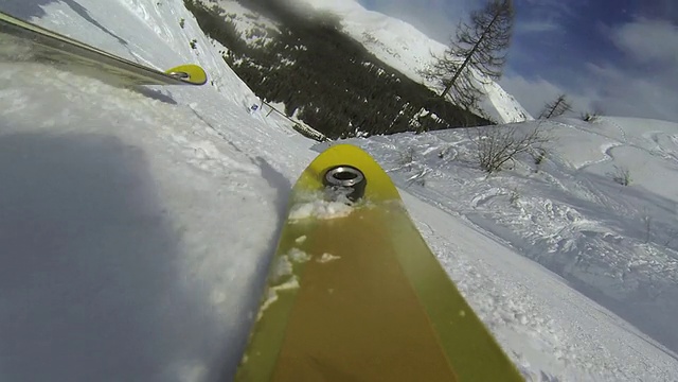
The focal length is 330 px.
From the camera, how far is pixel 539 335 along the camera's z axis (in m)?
2.25

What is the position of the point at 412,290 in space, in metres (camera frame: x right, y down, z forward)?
(0.40, 0.53, 1.79)

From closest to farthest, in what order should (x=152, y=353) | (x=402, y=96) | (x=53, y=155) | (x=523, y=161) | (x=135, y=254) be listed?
(x=152, y=353) → (x=135, y=254) → (x=53, y=155) → (x=523, y=161) → (x=402, y=96)

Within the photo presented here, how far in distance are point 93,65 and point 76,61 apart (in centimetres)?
12

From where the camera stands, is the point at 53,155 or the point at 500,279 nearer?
the point at 53,155

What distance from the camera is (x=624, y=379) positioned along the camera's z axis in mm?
2299

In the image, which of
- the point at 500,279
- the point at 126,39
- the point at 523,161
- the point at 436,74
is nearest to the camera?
the point at 500,279

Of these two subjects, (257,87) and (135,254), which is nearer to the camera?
(135,254)

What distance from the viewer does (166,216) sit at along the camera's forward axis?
1970mm

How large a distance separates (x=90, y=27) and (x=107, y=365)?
6548 millimetres

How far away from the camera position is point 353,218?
7.57ft

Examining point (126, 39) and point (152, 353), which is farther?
point (126, 39)

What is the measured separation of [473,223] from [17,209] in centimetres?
655

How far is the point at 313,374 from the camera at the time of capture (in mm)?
1277

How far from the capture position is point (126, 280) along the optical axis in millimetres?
1525

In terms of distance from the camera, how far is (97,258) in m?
1.57

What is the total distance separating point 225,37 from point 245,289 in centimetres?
7256

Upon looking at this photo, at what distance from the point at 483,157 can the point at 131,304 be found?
31.0ft

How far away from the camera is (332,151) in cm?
290

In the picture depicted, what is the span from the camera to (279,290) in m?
1.62

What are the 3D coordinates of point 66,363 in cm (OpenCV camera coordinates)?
(-95, 60, 116)

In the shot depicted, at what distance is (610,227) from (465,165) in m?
3.67

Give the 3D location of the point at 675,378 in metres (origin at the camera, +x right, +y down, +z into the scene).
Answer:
(2.89, 1.61, 2.85)
